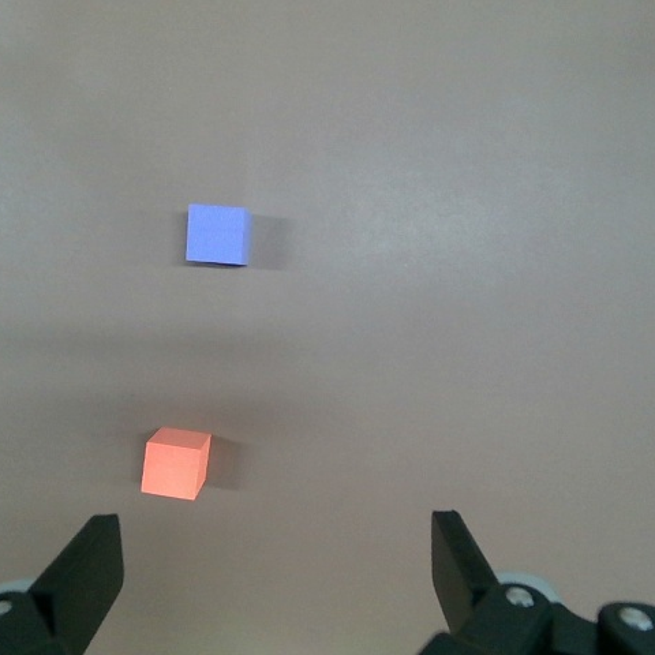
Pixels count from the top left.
How should I move — left/right, up/down — so the gripper aims at the small sky-blue matte cube at (219, 231) (cm)? Count right and down as positive. -> [-8.4, -11.7]
camera to the small sky-blue matte cube at (219, 231) distance pls
Give it in cm. -> 56.1
